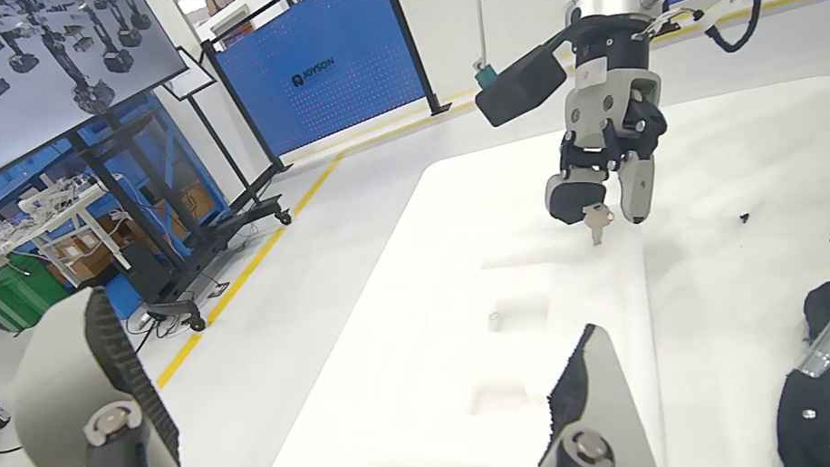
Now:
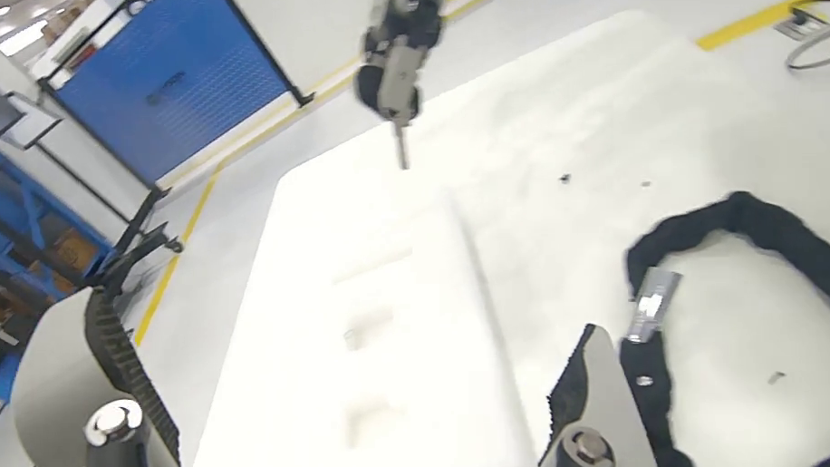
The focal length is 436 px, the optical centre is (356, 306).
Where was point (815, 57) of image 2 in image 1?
out of view
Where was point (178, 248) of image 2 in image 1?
[287, 220]
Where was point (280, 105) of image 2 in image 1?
[413, 109]
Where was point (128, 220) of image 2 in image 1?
[246, 185]
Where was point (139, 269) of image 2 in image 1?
[247, 231]
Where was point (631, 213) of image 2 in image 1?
[813, 262]
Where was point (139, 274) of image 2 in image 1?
[246, 235]
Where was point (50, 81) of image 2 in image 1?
[213, 44]
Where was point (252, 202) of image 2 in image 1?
[366, 194]
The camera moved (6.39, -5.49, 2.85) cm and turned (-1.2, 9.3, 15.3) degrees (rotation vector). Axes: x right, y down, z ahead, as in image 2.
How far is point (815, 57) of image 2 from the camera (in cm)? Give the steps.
In image 1: out of view, so can't triangulate
Estimated depth ~ 103.7 cm
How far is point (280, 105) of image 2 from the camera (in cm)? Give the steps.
In image 1: (413, 109)
Lens distortion: small
With the camera's turn undone = (413, 109) rotated by (1.2, -9.3, -15.3) degrees = (287, 99)
Parallax in x = 287 - 280 = 7 px, too small to triangulate
Estimated depth ~ 326.8 cm
